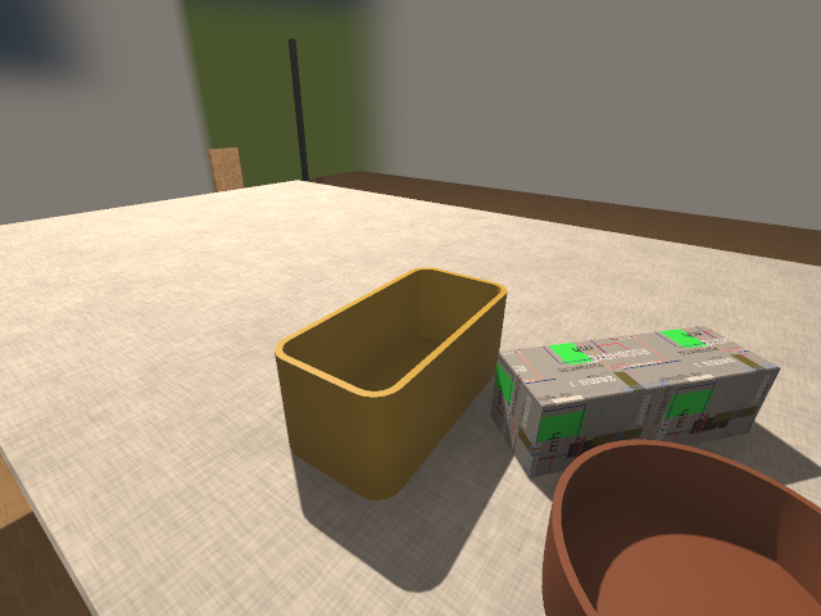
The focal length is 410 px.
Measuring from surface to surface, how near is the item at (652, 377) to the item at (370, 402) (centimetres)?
approximately 1.9 centimetres
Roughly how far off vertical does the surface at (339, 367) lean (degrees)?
approximately 0 degrees
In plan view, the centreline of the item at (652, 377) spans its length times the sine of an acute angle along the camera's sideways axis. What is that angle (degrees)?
approximately 76 degrees
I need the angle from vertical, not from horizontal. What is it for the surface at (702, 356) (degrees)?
approximately 90 degrees
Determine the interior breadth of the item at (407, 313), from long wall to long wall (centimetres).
approximately 8.3 centimetres
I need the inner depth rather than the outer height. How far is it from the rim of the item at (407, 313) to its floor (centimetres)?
approximately 7.4 centimetres
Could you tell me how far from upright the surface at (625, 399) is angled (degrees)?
approximately 1 degree
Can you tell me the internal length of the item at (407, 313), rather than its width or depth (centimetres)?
approximately 17.6 centimetres
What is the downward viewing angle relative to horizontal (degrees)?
approximately 26 degrees
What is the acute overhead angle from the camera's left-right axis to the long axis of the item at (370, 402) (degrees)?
approximately 57 degrees
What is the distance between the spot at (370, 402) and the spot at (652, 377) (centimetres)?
approximately 18.4 centimetres
